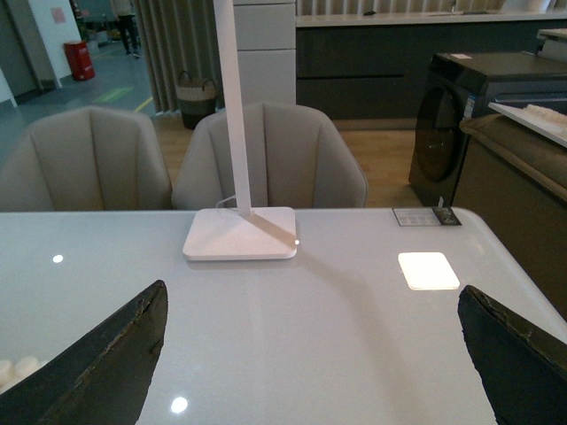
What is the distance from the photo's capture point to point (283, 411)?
44.8 centimetres

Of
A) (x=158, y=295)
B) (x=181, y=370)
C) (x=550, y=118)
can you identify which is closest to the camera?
(x=158, y=295)

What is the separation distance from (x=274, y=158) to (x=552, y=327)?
0.729m

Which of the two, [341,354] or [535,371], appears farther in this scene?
[341,354]

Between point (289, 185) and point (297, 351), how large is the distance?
23.25 inches

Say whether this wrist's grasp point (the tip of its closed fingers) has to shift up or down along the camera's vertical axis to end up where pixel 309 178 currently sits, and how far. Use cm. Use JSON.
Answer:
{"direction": "up", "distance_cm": 13.3}

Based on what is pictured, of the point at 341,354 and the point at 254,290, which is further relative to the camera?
the point at 254,290

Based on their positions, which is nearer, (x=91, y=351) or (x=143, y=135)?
(x=91, y=351)

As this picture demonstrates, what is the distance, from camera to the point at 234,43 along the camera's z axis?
0.604 meters

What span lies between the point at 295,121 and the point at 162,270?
52.7 centimetres

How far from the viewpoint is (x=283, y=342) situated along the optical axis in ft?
1.766

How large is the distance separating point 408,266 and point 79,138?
3.023ft

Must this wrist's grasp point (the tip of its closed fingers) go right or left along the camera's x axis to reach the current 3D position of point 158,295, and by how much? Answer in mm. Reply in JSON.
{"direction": "left", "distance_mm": 40}

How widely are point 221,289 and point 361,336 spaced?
25.7cm

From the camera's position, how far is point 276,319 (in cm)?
57.5

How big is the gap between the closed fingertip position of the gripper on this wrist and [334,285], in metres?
0.554

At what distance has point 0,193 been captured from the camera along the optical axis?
0.907 metres

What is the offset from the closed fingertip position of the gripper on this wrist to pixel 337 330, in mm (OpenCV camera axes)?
(77, 157, 453)

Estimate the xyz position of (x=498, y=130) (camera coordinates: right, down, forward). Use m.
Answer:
(0.928, -0.373, 1.512)

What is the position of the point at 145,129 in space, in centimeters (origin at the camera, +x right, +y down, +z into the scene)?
(-37.8, -23.9, 96.2)

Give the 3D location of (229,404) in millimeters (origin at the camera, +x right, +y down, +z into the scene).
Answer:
(-71, 245, 457)

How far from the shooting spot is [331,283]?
0.643 metres

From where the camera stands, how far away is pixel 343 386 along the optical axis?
0.474 metres

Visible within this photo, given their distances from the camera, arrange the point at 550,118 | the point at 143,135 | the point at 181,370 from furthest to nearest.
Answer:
the point at 550,118 > the point at 143,135 > the point at 181,370

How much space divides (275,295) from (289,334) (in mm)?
89

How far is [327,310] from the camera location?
1.935 ft

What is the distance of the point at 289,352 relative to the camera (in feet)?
1.711
